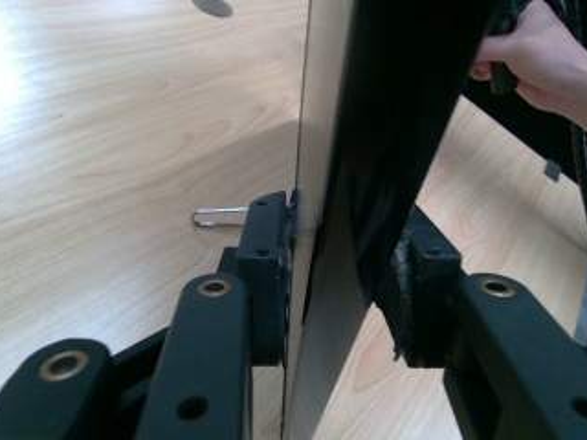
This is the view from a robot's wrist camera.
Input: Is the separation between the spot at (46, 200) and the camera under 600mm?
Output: Yes.
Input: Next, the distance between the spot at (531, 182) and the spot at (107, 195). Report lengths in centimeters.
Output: 47.9cm.
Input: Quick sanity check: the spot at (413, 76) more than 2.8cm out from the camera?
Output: Yes.
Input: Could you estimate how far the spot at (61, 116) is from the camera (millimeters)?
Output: 291mm.
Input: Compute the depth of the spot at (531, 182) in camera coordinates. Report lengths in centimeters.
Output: 49.4cm.
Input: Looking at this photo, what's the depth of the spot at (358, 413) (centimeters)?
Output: 23.9cm.
